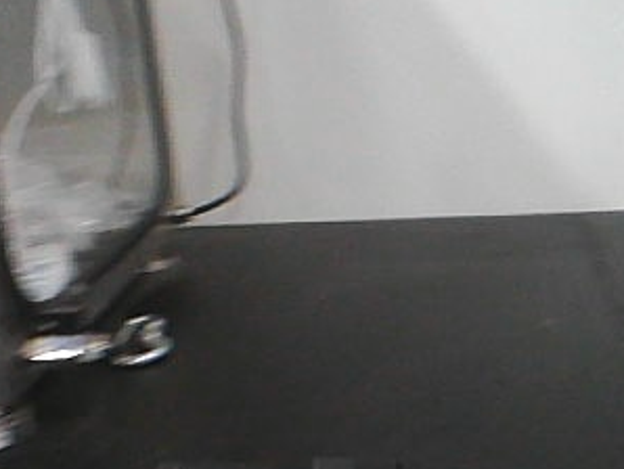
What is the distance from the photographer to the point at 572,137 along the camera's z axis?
3.428ft

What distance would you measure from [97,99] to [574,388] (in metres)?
0.439

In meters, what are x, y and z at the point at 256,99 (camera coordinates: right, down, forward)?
(-0.058, -0.142, 1.086)

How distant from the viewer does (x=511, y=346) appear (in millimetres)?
713

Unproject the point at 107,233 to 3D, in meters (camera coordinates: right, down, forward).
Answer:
(-0.165, -0.001, 0.833)

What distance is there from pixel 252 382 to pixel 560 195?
49.4 cm

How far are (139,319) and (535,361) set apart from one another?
305 millimetres

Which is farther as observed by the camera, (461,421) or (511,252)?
(511,252)

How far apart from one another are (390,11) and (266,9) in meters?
0.125

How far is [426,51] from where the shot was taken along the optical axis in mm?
1045

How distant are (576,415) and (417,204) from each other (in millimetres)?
506

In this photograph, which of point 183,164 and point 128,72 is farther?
point 183,164

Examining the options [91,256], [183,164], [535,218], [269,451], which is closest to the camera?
[269,451]

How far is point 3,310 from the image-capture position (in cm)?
59.2

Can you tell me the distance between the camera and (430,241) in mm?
984

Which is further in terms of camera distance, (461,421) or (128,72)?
(128,72)

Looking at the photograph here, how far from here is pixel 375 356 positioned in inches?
28.15

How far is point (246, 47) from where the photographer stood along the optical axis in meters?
1.072

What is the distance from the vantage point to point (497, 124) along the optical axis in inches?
41.47

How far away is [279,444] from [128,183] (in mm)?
372

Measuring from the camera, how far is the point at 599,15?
1.009 m

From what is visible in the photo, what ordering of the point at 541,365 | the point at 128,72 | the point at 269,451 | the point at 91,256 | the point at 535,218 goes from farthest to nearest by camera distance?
the point at 535,218 > the point at 128,72 > the point at 91,256 > the point at 541,365 > the point at 269,451

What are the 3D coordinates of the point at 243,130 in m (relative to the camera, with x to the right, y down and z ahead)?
(-0.072, -0.110, 1.098)
